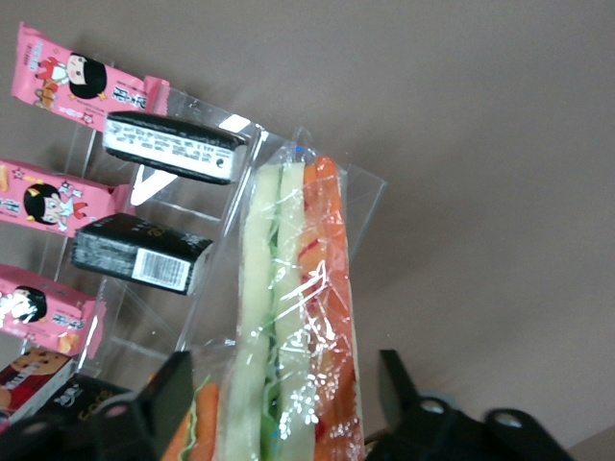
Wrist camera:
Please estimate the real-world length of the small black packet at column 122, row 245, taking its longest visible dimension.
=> 77 mm
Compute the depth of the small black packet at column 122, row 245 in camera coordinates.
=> 223 mm
